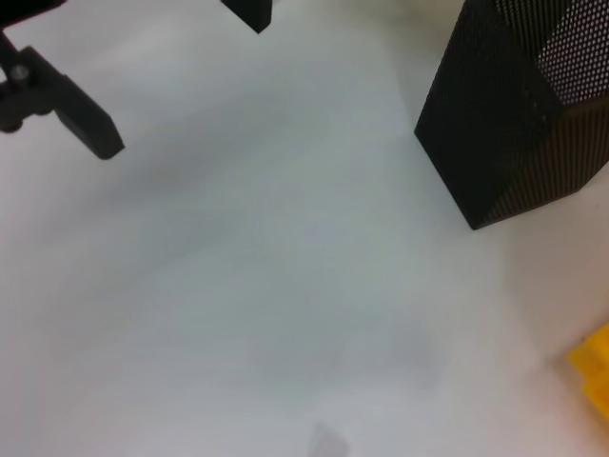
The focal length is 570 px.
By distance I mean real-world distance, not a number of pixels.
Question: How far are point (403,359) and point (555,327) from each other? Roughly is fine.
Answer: Approx. 80 mm

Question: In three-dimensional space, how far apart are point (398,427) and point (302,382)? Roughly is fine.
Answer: Approx. 49 mm

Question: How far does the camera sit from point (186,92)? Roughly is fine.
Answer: Approx. 344 mm

